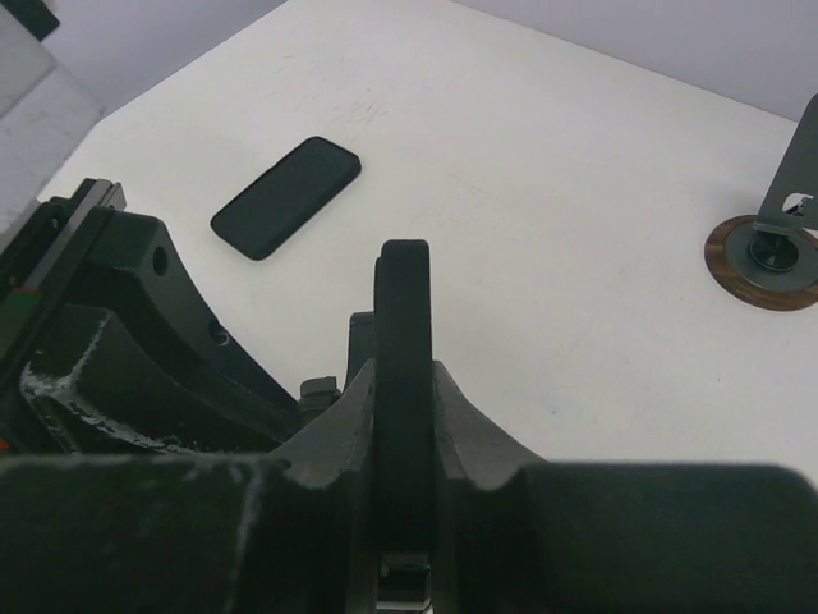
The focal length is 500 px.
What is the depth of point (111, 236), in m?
0.129
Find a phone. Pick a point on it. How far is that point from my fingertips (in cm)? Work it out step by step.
Where the fingertips would meet: at (405, 372), depth ≈ 14.9 cm
Phone: at (304, 179), depth ≈ 49.4 cm
Ahead = object depth − fingertip depth = 49.4 − 14.9 = 34.5 cm
Right of the fingertips ≈ -10.3 cm
Down from the fingertips ≈ -15.0 cm
Total distance = √(ahead² + right² + down²) = √(34.5² + (-10.3)² + (-15.0)²) = 39.0 cm
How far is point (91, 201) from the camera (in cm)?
13.8
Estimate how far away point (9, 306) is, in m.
0.108
